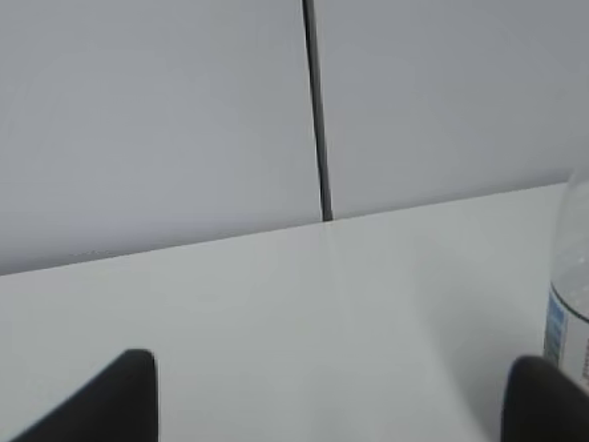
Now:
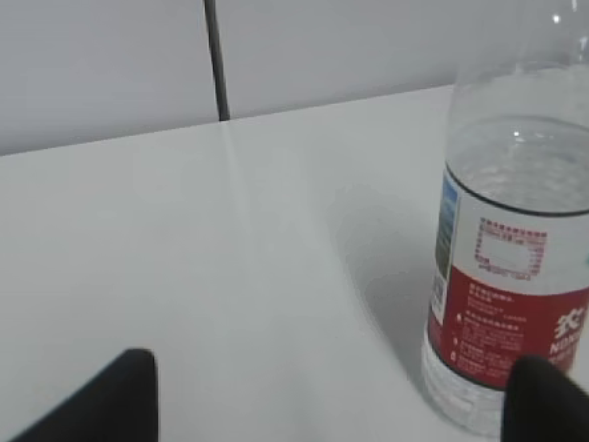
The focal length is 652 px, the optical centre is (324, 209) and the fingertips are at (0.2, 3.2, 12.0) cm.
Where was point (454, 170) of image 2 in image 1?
[559, 292]
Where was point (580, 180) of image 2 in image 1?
out of view
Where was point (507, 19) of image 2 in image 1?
out of view
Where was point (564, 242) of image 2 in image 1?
out of view
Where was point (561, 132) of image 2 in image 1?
out of view
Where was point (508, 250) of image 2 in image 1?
out of view
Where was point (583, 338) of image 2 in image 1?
out of view
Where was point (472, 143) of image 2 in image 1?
[578, 267]
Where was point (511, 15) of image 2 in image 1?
out of view
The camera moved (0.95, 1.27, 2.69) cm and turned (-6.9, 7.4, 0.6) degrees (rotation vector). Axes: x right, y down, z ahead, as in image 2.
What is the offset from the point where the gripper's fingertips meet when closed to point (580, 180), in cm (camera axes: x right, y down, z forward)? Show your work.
Match in image 1: out of view, so can't triangulate
Depth by eye: about 20.3 cm
Right of the camera = (x - centre x) * depth / focal length = (580 - 324) * 20.3 / 652 = 8.0 cm
Down from the camera = (y - centre y) * depth / focal length = (180 - 209) * 20.3 / 652 = -0.9 cm
From the fingertips = (right, down, depth) - fingertips = (8.0, -0.9, 20.3) - (0.2, 3.2, 12.0) = (7.8, -4.1, 8.3) cm
Would closing now pinch that exact spot? no
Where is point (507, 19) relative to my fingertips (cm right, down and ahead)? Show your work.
Match in image 1: out of view, so can't triangulate
Depth by eye: about 20.0 cm
Right of the camera = (x - centre x) * depth / focal length = (507 - 324) * 20.0 / 652 = 5.6 cm
Down from the camera = (y - centre y) * depth / focal length = (19 - 209) * 20.0 / 652 = -5.8 cm
From the fingertips = (right, down, depth) - fingertips = (5.6, -5.8, 20.0) - (0.2, 3.2, 12.0) = (5.4, -9.0, 8.0) cm
Would closing now pinch that exact spot? no
